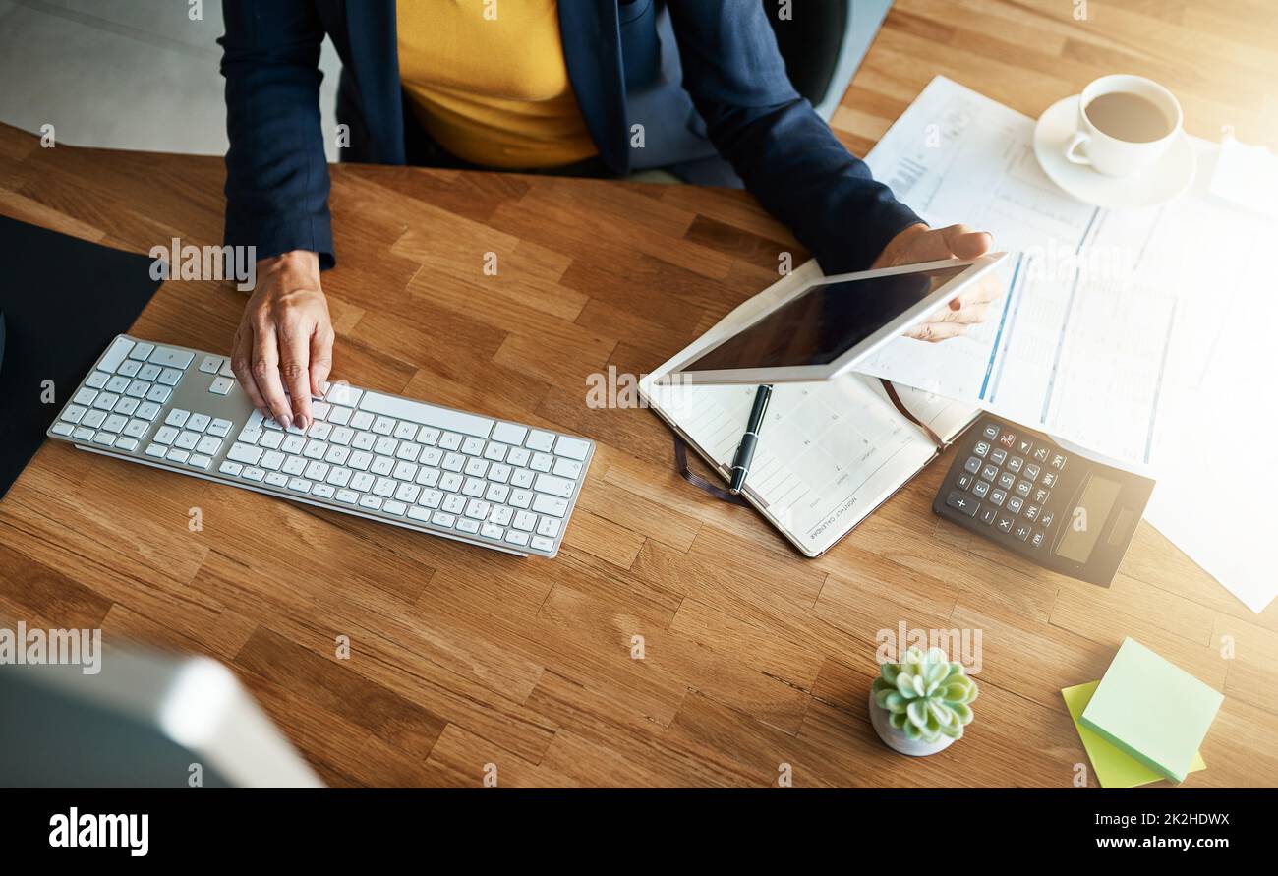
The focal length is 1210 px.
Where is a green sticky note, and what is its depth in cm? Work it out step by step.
Position in the image: (1151, 710)
Opposite edges: (1106, 671), (1197, 748)
Span in the image = sqrt((1197 - 1106)^2 + (748 - 671)^2) = 119 px
Actual span: about 8.6 cm
Depth = focal length * actual span / span in the image = 1210 * 8.6 / 119 = 87.4 cm
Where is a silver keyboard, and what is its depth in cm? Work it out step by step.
Position in the image: (335, 450)
Opposite edges: (75, 392), (576, 496)
Span in the image = sqrt((576 - 75)^2 + (496 - 392)^2) = 512 px
Actual span: about 40.7 cm
Depth = focal length * actual span / span in the image = 1210 * 40.7 / 512 = 96.2 cm
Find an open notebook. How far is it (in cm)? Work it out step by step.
Position in the image: (808, 435)
Opposite edges: (639, 383), (918, 471)
Span in the image = sqrt((918 - 639)^2 + (471 - 383)^2) = 293 px
Actual span: about 23.4 cm
Depth = focal length * actual span / span in the image = 1210 * 23.4 / 293 = 96.6 cm
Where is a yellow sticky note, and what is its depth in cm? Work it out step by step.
Position in the image: (1108, 752)
Opposite edges: (1061, 694), (1148, 783)
Span in the image = sqrt((1148 - 1061)^2 + (783 - 694)^2) = 124 px
Actual span: about 8.8 cm
Depth = focal length * actual span / span in the image = 1210 * 8.8 / 124 = 85.9 cm
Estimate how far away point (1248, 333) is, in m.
1.021
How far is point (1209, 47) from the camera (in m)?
1.178
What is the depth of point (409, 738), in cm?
87.2
